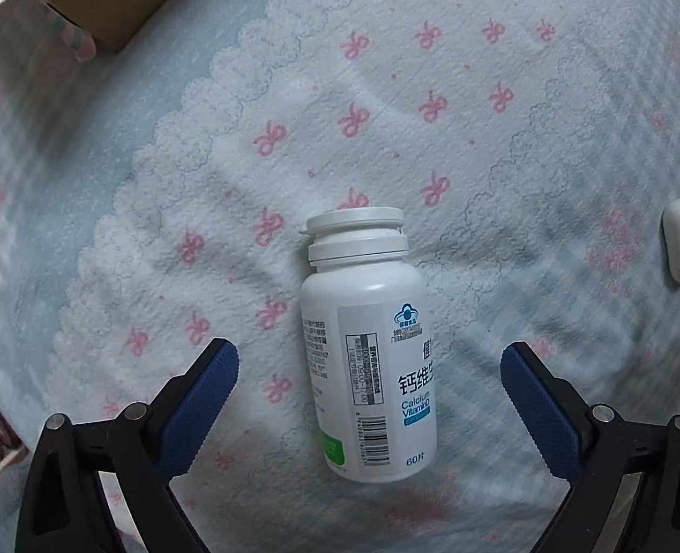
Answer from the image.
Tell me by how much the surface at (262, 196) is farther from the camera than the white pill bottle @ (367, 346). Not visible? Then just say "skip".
32 millimetres
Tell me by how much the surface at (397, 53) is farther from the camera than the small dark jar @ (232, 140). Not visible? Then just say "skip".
skip
